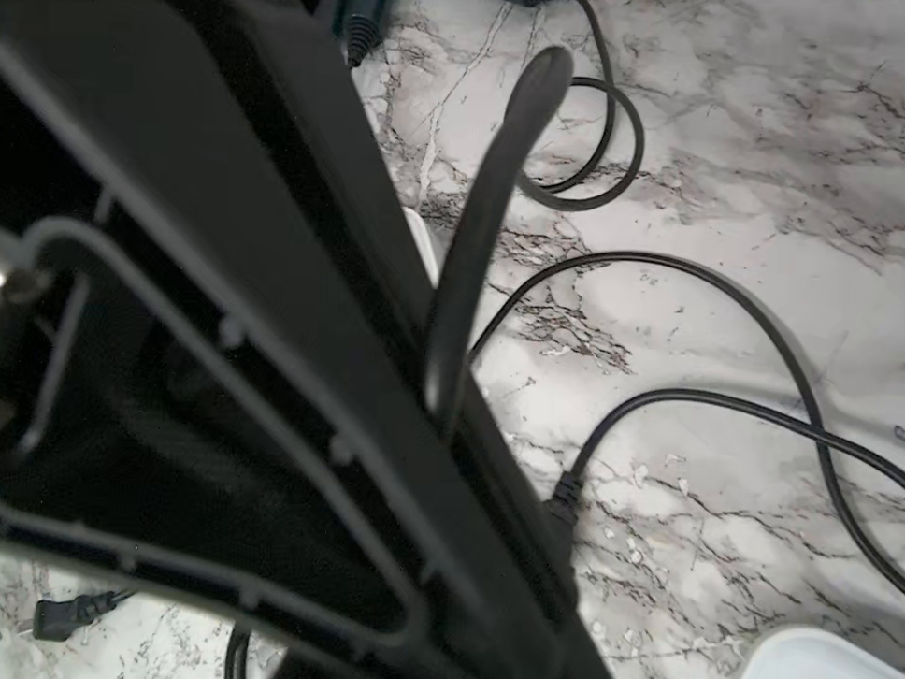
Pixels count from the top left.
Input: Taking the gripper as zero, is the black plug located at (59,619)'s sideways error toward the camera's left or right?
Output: left
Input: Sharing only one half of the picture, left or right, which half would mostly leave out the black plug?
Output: right
